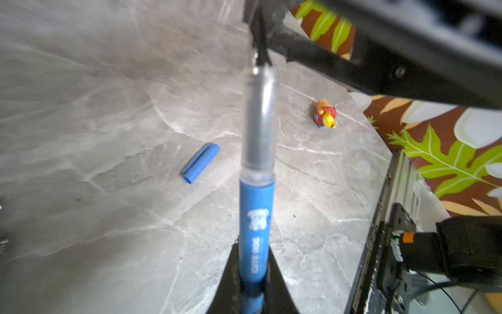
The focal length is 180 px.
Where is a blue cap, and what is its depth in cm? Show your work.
Position in the image: (203, 158)
Opposite edges: (185, 179), (214, 144)
Apparent span = sqrt((214 - 185)^2 + (179 - 144)^2) = 45 px
True span: about 5.7 cm
Distance = focal length * true span / apparent span = 180 * 5.7 / 45 = 22.8 cm
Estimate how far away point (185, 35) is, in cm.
28.3
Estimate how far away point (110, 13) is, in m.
0.235
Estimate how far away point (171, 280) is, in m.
0.171
